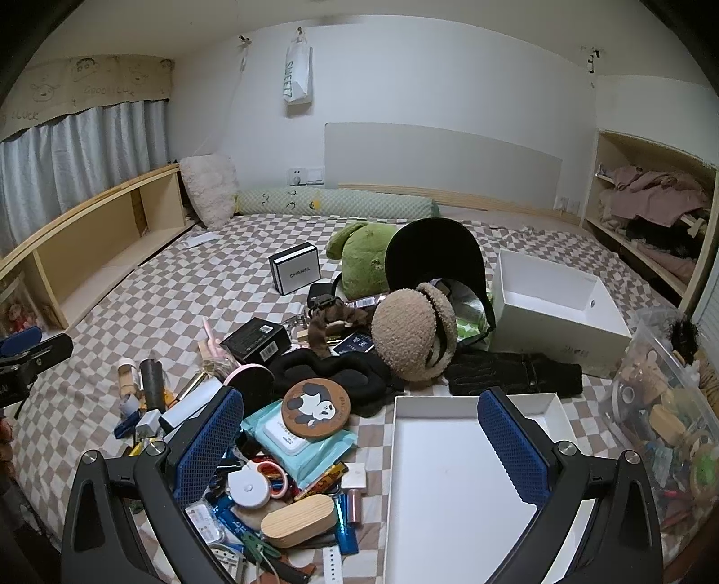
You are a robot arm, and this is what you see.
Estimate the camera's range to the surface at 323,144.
It's roughly 107.7 cm from the lens.
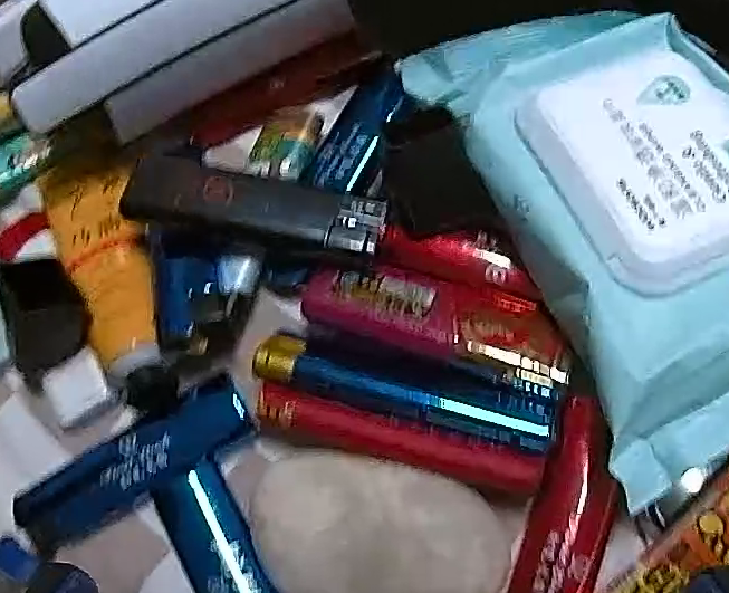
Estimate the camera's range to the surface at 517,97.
It's roughly 18.8 cm from the lens.
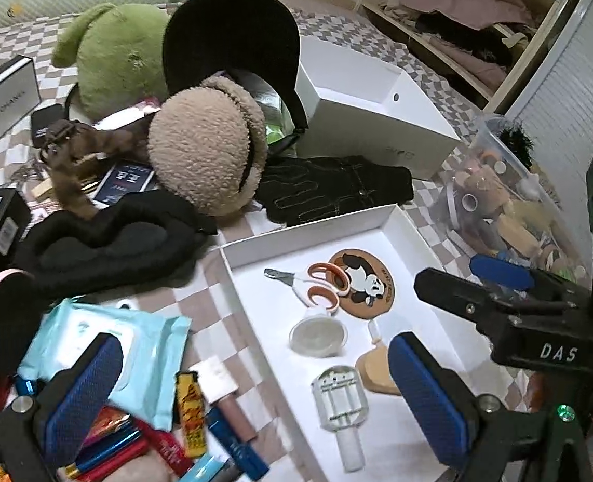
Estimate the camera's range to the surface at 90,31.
It's roughly 26.5 cm from the lens.
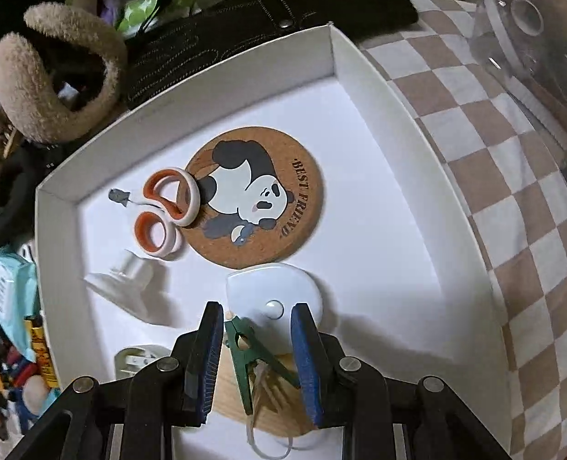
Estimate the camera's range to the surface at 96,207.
It's roughly 20.9 cm from the lens.
